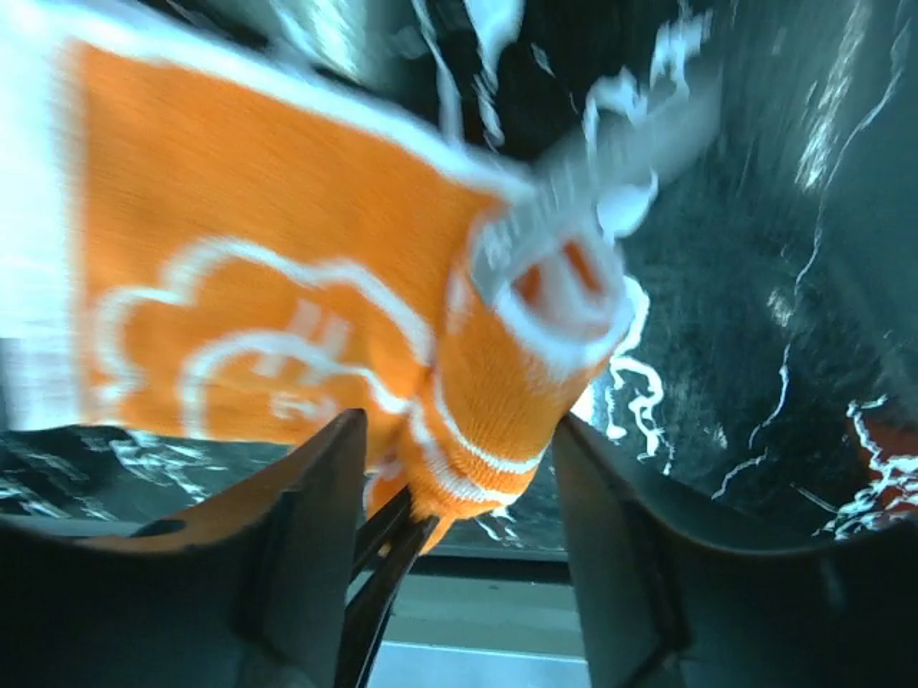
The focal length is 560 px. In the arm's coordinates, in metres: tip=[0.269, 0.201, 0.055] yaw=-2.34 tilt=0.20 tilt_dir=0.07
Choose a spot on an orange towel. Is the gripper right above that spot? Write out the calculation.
Orange towel: pixel (240, 247)
Going straight down, the gripper lands at: (459, 415)
Offset right in the image ≈ -0.065 m
Offset up in the image ≈ 0.031 m
Image right, in the arm's axes = (cos(yaw), sin(yaw)) = (cos(-2.34), sin(-2.34)) = (-0.696, -0.718)
Image up, in the arm's axes = (-sin(yaw), cos(yaw)) = (0.718, -0.696)
Move = offset right * image right + offset up * image up = -0.065 * (-0.696, -0.718) + 0.031 * (0.718, -0.696) = (0.067, 0.025) m
Target = tip + move = (0.269, 0.201) + (0.067, 0.025) = (0.336, 0.226) m
Distance to move = sqrt(0.067^2 + 0.025^2) = 0.072 m
Lined up (within 0.02 m)? 0.072 >= 0.02, so no
